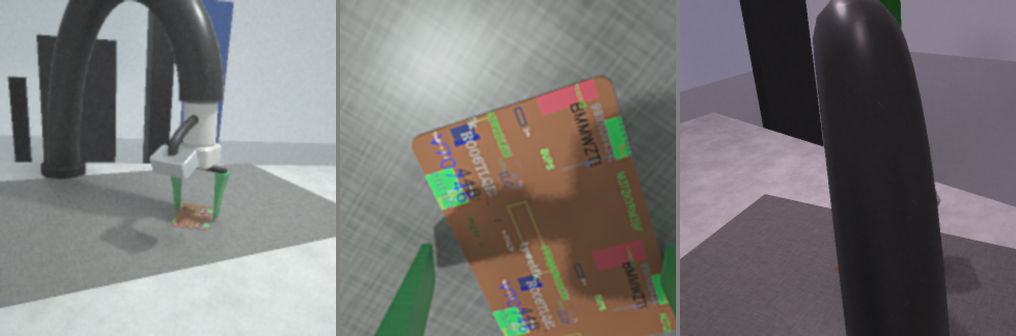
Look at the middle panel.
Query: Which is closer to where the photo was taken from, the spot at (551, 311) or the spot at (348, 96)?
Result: the spot at (348, 96)
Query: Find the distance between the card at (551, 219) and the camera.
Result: 0.113 m
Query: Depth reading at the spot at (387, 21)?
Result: 0.090 m
